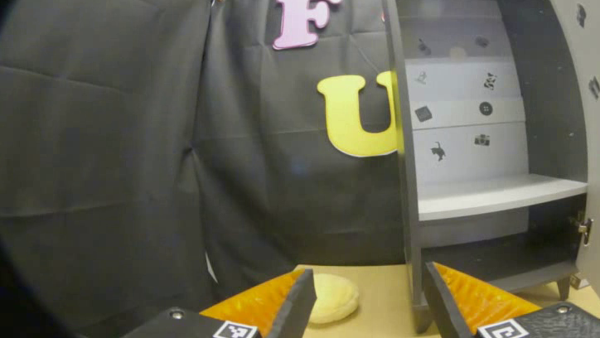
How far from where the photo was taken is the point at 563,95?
34.3cm

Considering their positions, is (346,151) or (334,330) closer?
(334,330)

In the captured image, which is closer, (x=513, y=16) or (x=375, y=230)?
(x=513, y=16)

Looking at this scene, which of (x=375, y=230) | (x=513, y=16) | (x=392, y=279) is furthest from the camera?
(x=375, y=230)

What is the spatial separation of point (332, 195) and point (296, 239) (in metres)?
0.242

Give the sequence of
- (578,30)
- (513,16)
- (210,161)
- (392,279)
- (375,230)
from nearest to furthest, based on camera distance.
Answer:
(578,30) < (513,16) < (392,279) < (375,230) < (210,161)

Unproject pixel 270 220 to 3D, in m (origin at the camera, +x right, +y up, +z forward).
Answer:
(-0.117, -0.221, 0.984)

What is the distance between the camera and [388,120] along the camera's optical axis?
82.8 cm

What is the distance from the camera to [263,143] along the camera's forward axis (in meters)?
0.960

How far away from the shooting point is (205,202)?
3.351ft

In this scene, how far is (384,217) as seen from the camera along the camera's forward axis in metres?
0.850

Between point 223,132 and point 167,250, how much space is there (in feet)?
1.786

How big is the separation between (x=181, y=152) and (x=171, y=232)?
330 millimetres

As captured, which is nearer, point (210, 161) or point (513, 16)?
point (513, 16)

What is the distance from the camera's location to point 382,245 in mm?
866

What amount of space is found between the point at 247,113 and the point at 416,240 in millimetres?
784

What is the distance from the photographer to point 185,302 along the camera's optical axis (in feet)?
2.740

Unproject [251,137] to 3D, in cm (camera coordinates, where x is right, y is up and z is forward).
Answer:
(-18.3, 12.8, 97.0)

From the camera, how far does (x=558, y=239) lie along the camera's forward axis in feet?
1.279

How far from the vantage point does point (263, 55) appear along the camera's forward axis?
3.165 feet

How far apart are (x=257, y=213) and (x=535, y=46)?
1097 mm

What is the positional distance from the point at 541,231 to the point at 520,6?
74.2 centimetres

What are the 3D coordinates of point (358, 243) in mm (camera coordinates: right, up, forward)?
(193, -307, 895)
